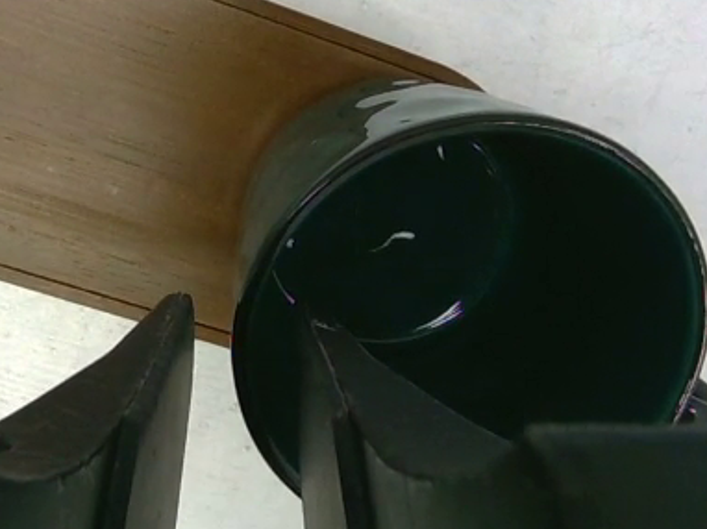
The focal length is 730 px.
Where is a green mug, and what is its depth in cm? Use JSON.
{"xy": [489, 243], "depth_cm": 21.8}
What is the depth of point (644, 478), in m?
0.032
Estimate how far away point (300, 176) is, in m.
0.144
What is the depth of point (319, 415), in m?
0.098
